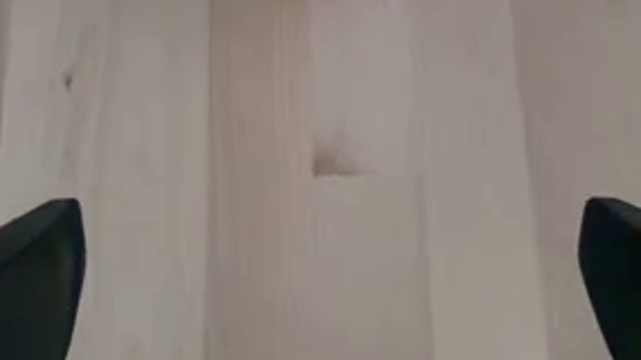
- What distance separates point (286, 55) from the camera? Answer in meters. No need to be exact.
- about 0.33 m
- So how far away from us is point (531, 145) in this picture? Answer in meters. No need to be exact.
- about 0.33 m
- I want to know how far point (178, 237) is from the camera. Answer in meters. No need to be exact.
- about 0.31 m
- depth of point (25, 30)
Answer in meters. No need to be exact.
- about 0.33 m
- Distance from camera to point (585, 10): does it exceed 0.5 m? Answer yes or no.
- no
